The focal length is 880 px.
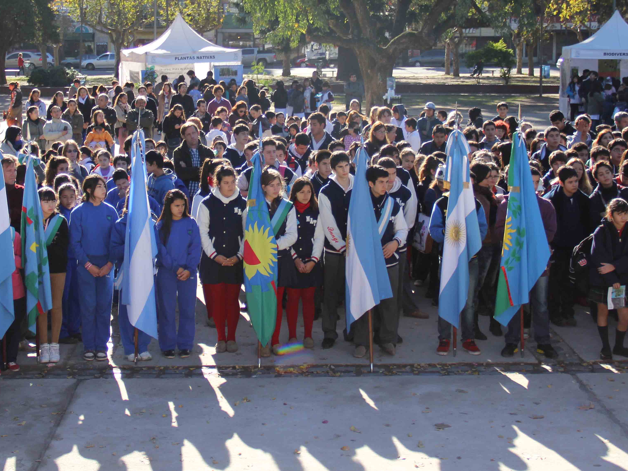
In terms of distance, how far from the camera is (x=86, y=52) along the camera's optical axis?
71.9 m

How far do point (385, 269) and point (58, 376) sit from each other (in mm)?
2798

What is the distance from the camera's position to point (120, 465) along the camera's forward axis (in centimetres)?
535

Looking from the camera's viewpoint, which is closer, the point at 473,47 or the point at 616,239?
the point at 616,239

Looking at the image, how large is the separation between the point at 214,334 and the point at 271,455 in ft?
8.63

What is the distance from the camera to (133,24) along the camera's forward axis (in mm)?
48220

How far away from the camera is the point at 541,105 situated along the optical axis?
3174 cm

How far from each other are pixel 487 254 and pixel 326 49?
5806cm

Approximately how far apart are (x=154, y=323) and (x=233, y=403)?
1160mm

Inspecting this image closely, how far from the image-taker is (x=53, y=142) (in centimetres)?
1271

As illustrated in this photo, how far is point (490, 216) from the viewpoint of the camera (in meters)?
7.69

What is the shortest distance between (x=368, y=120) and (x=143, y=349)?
8.49m

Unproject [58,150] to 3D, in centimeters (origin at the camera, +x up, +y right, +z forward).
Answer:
(106, -318, 1069)

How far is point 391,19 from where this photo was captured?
38923mm

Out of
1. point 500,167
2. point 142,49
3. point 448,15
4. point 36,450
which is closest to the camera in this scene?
point 36,450

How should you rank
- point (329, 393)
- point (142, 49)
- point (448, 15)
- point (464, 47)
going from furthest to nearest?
point (464, 47) > point (448, 15) > point (142, 49) > point (329, 393)

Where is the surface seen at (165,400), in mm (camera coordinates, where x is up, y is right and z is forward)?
(-1221, -1101, 6443)

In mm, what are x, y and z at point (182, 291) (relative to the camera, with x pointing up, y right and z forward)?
(-474, -1099, 7310)

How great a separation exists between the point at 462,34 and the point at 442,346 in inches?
1397

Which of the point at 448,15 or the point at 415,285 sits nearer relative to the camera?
the point at 415,285

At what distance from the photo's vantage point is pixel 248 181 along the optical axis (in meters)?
8.74

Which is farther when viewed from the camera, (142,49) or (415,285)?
(142,49)

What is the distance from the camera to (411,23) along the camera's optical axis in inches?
1567
